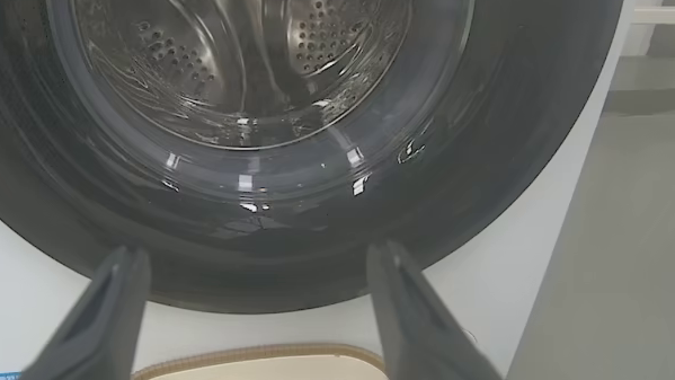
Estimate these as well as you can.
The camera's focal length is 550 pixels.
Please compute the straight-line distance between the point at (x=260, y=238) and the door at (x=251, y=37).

about 160 mm

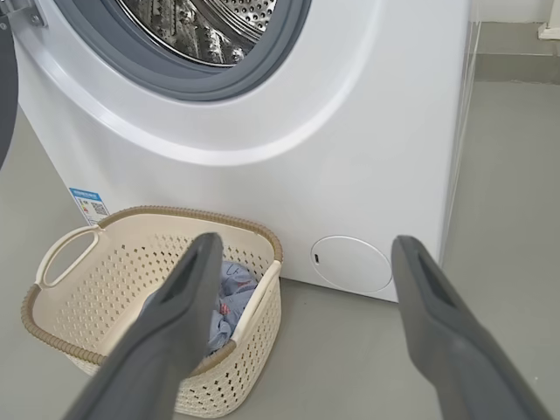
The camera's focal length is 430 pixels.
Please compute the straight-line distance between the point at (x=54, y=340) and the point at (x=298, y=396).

about 271 mm

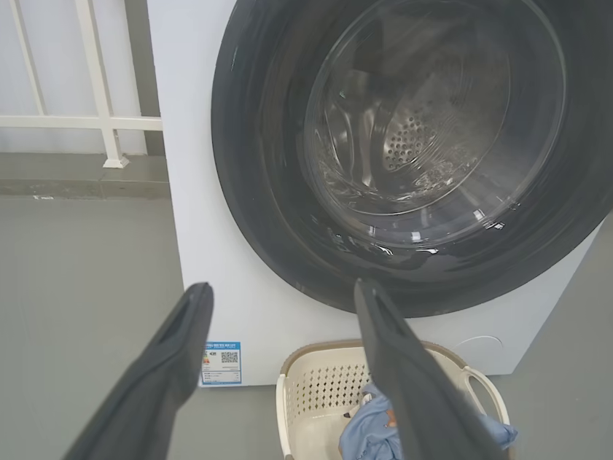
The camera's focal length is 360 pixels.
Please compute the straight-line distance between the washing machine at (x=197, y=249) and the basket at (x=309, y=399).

about 311 mm

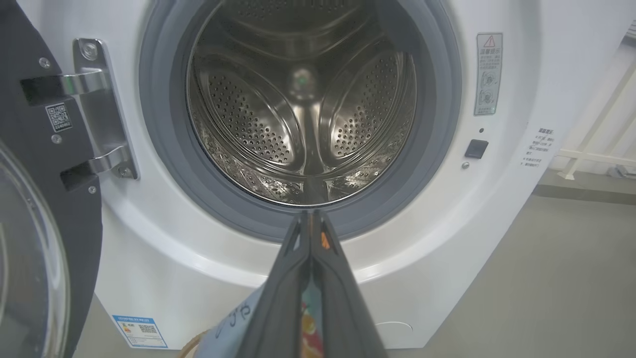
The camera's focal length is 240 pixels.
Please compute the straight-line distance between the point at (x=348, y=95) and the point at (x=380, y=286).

about 379 mm

